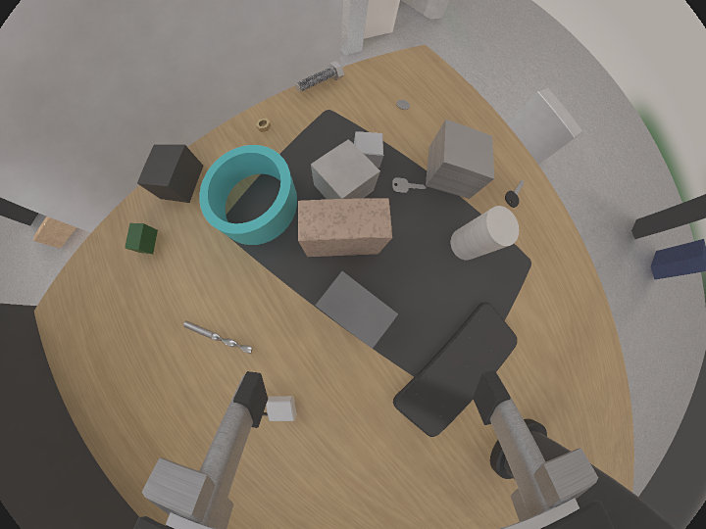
Query: In order to align with the drill bit located at (216,336), should the arm translate left or right?
Result: Left
Query: Could you estimate how far the block located at (356,310) is from the fingertips of the gripper, in cm?
Result: 12.3 cm
Query: what's the forward distance to the roll of tape located at (237,171) from the fingertips along the tool axis
Measure in cm.
Result: 19.4 cm
